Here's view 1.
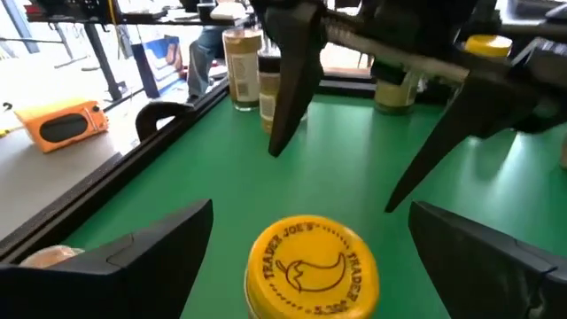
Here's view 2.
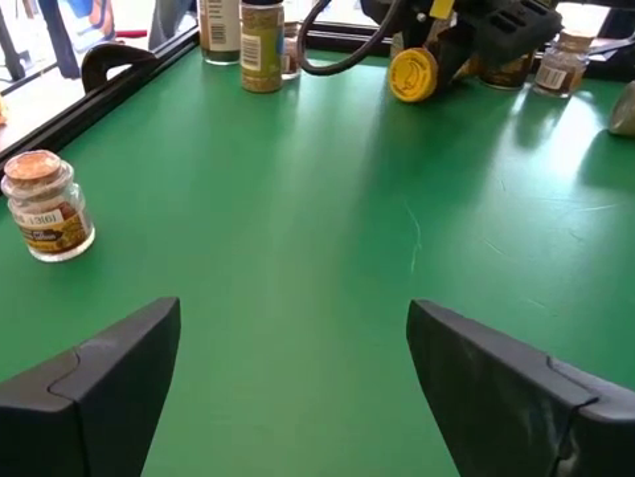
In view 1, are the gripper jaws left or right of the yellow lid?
left

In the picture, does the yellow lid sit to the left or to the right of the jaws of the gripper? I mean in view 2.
right

